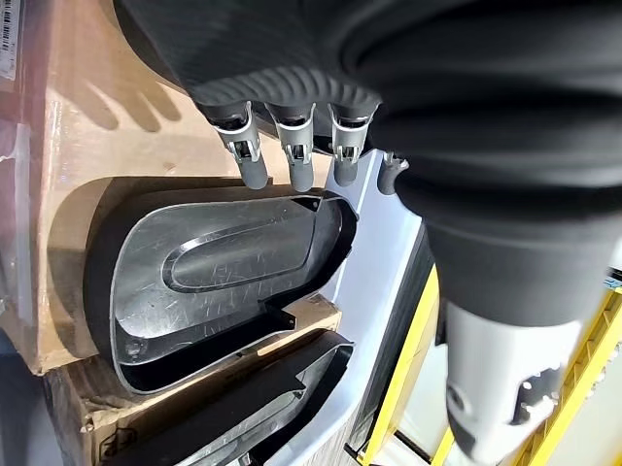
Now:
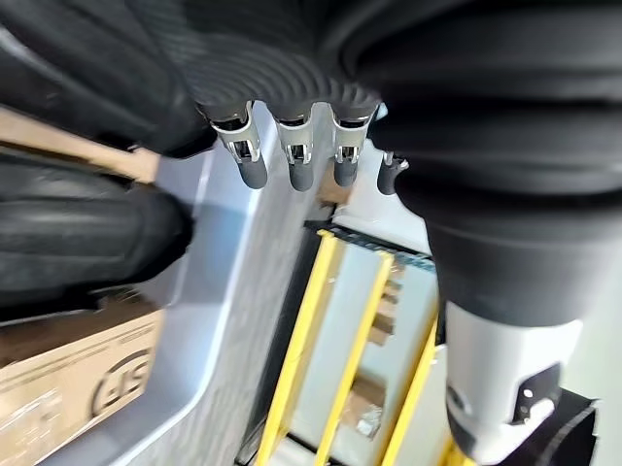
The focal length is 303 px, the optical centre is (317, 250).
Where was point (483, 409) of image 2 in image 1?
on the gripper
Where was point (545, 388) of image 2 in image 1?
on the gripper
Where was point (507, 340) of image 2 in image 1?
on the gripper
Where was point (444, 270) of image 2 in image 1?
on the gripper
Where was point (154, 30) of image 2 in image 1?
on the gripper
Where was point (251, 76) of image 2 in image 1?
on the gripper
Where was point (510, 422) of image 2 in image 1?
on the gripper
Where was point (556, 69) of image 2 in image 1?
on the gripper
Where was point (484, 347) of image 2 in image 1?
on the gripper
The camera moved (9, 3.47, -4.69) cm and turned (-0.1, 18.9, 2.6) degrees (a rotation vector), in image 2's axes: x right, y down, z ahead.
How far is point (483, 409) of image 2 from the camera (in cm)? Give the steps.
In image 1: it moves with the camera, so can't triangulate
Depth ≈ 6.8 cm
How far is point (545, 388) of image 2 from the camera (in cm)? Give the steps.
In image 1: it moves with the camera, so can't triangulate
Depth ≈ 6.3 cm
